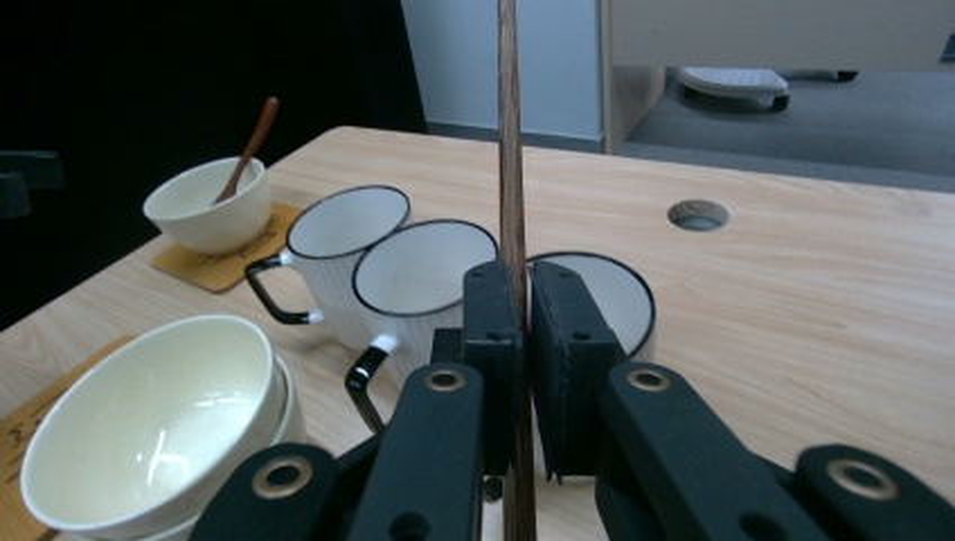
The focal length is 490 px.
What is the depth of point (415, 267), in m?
0.32
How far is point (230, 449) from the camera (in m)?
0.22
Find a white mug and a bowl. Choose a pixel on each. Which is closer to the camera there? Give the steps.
White mug: pixel (363, 213), depth ≈ 37.7 cm
Bowl: pixel (212, 231), depth ≈ 47.1 cm
Comparison: 37.7 < 47.1
Closer: white mug
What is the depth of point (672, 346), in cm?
32.5
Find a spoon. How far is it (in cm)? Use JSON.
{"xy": [269, 107], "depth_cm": 54.0}
